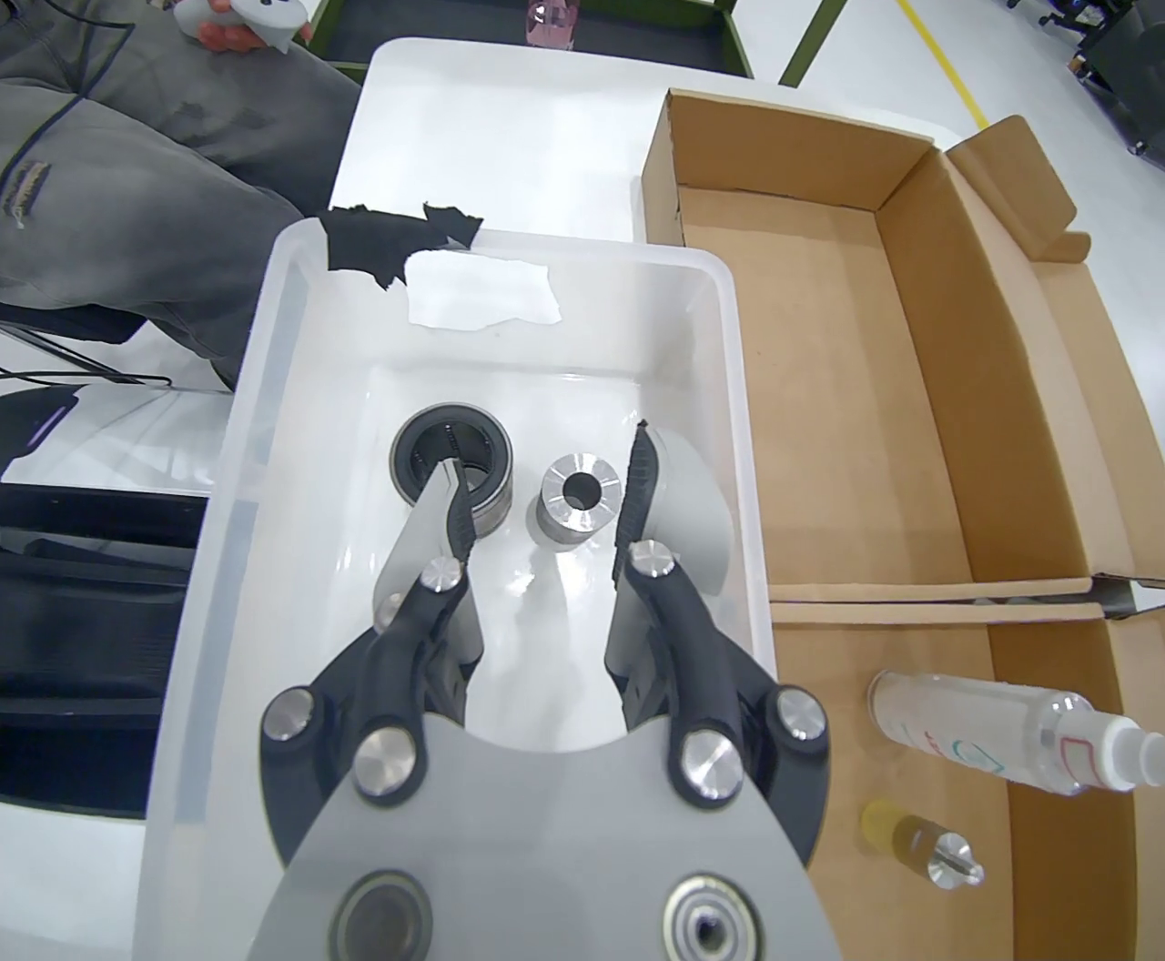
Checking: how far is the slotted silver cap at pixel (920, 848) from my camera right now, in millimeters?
It's roughly 181 millimeters from the lens.

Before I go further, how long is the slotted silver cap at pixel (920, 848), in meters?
My estimate is 0.059 meters.

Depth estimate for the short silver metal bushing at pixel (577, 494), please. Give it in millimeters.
Looks like 217 millimeters.

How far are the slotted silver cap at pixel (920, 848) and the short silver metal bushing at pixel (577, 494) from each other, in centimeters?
I get 23.3 centimeters.

